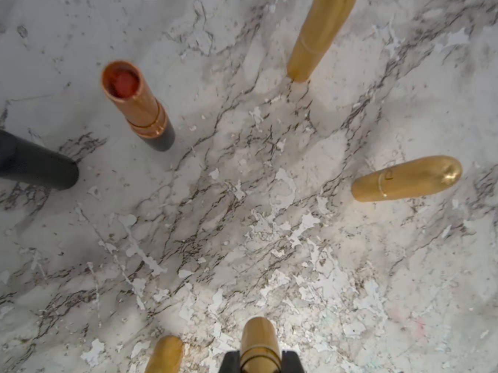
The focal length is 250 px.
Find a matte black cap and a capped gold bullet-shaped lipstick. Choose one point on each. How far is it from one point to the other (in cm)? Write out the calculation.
Matte black cap: pixel (24, 159), depth ≈ 11.3 cm
Capped gold bullet-shaped lipstick: pixel (406, 179), depth ≈ 13.3 cm
Gap across the image ≈ 18.6 cm
Depth gap = 13.3 - 11.3 = 2.0 cm
Total distance = √(gap across the image² + depth gap²) = √(18.6² + 2.0²) = 18.7 cm
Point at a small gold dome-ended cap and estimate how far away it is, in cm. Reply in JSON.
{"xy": [164, 367], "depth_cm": 13.7}
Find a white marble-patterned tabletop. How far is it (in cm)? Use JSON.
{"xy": [396, 302], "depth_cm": 18.9}
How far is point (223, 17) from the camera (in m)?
0.17
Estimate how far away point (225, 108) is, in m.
0.17
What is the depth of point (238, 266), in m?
0.17
